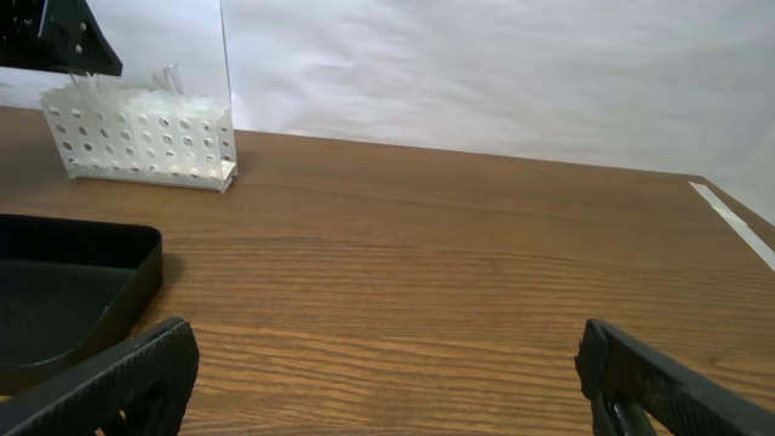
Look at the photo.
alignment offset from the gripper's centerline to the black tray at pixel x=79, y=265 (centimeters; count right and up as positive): -26.6, -11.9
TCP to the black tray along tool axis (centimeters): 20.0
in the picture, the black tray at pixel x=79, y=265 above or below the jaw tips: above
